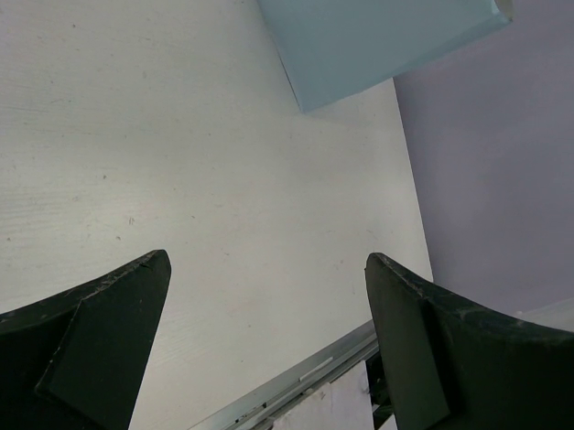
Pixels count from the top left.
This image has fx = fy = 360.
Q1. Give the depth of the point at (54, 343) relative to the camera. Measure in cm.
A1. 7.3 cm

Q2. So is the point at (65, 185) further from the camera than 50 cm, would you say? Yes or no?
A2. no

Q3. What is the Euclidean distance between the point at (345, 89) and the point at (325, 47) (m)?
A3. 0.060 m

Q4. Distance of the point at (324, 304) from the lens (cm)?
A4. 50.8 cm

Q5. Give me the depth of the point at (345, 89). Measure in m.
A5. 0.488 m

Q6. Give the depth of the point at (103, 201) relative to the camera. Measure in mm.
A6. 310 mm

